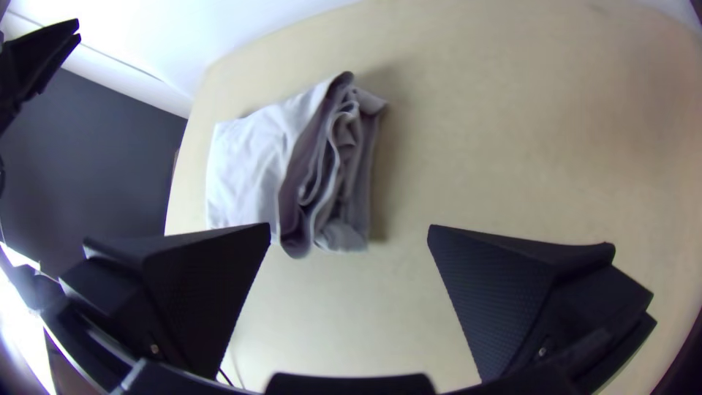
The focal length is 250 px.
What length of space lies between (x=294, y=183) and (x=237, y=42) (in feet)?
1.546

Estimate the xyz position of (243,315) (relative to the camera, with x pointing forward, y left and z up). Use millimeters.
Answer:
(315, 166, -231)

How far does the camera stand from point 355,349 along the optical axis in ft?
0.708

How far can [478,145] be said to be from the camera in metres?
0.205

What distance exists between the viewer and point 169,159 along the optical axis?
1333 millimetres

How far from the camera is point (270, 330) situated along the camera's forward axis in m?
0.280

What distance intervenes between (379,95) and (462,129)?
0.339ft

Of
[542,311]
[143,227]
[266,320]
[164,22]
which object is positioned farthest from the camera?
[143,227]

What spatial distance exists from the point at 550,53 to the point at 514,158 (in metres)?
0.127

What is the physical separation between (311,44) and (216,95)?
30.3cm

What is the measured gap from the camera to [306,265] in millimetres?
274

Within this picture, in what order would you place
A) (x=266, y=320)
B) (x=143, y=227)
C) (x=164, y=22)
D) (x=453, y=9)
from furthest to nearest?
(x=143, y=227)
(x=164, y=22)
(x=266, y=320)
(x=453, y=9)

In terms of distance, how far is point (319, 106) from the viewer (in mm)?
243

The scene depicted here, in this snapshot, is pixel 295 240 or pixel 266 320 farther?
pixel 266 320

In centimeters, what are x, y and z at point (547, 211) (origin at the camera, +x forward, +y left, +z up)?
(15.9, -16.4, -3.7)

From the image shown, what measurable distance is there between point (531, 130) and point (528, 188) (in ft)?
0.171

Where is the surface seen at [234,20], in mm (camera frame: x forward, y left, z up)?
(427, 245, 310)

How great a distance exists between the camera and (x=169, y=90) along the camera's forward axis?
2.662 ft

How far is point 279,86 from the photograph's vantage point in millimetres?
382

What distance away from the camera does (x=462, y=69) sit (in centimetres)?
22.8

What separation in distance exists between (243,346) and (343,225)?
11.62 inches

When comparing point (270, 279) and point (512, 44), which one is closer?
point (512, 44)

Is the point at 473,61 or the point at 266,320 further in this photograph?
the point at 266,320
